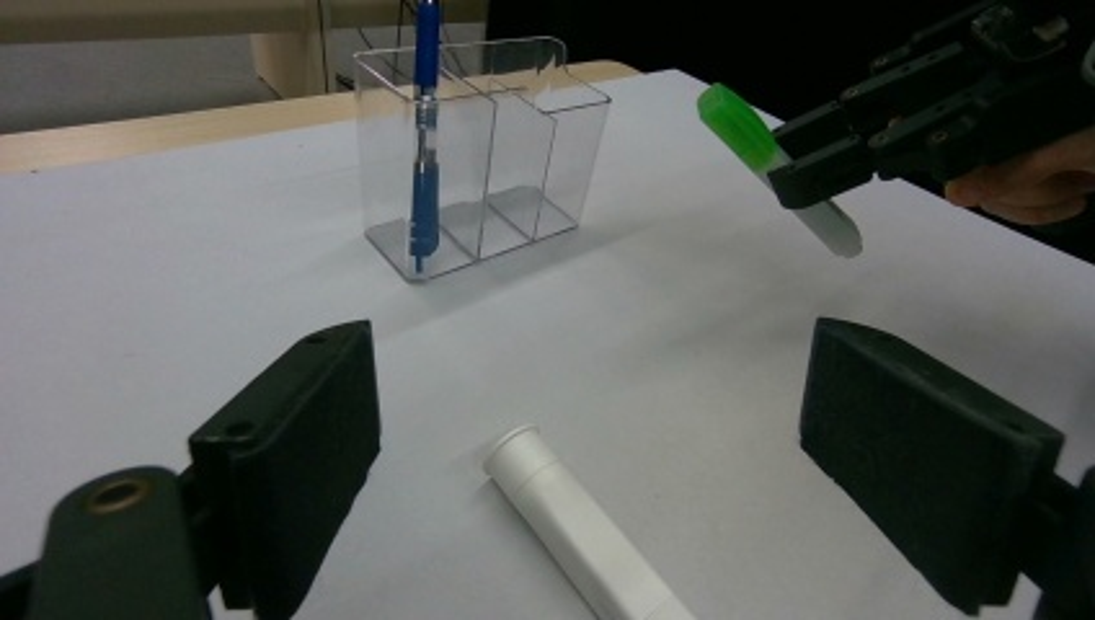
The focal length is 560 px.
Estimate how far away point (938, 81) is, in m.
0.252
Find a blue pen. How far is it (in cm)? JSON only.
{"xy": [427, 40], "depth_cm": 27.2}
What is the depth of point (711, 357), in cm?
29.5
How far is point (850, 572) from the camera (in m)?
0.216
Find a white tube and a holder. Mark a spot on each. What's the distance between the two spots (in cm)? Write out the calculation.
White tube: at (613, 577), depth: about 17.8 cm
Holder: at (522, 114), depth: about 27.2 cm
Gap across the image: about 18.3 cm
Depth gap = 27.2 - 17.8 = 9.4 cm
Distance = sqrt(gap across the image^2 + depth gap^2) = sqrt(18.3^2 + 9.4^2) = 20.6 cm
